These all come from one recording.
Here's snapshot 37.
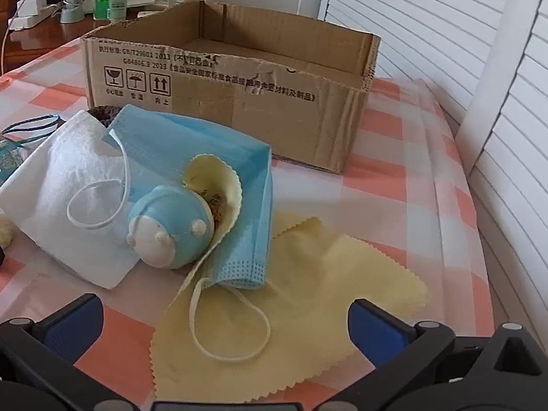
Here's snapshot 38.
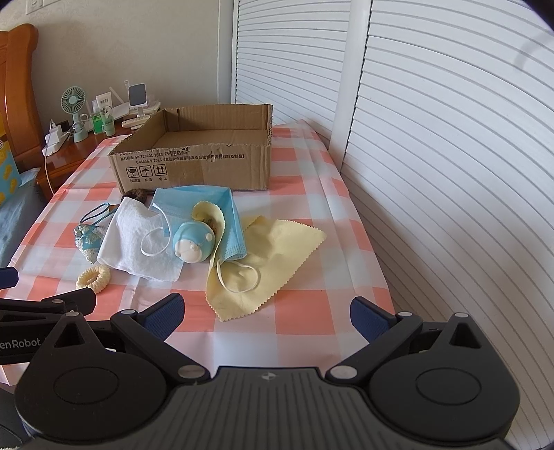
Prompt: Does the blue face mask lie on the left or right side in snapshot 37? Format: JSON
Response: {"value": "left"}

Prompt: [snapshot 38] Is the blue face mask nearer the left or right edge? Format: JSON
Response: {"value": "left"}

